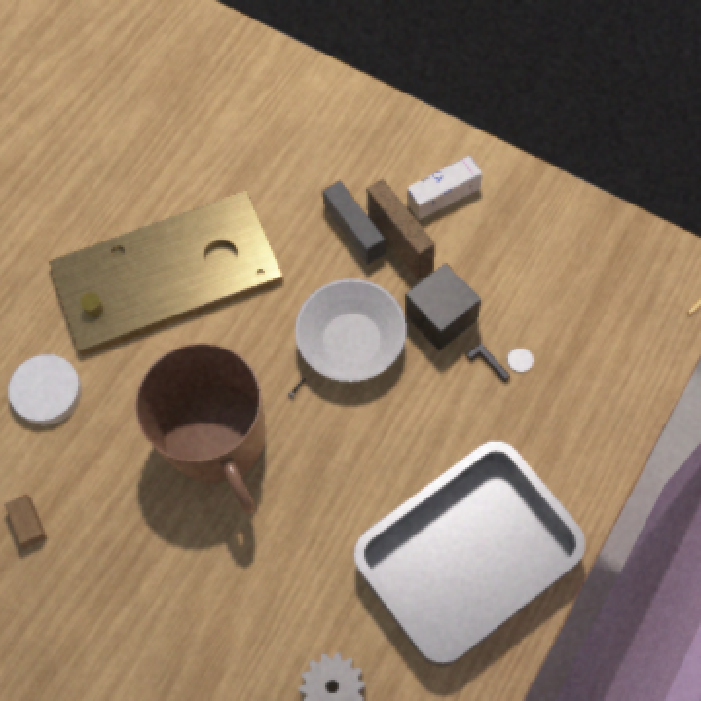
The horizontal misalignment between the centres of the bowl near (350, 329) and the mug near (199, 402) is 140 mm.
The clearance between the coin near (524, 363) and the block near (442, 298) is 40 mm.
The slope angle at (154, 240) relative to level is 0°.
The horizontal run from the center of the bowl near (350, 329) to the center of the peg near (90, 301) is 222 mm.
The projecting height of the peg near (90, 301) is 14 mm.
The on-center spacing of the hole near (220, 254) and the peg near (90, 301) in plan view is 117 mm.
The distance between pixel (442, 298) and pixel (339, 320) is 96 mm.
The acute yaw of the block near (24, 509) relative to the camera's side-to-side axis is 64°.
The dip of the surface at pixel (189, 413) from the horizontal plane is 0°.
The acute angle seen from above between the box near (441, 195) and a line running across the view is 29°.
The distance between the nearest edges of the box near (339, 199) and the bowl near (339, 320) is 27 mm.
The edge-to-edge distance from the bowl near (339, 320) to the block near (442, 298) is 5 mm.
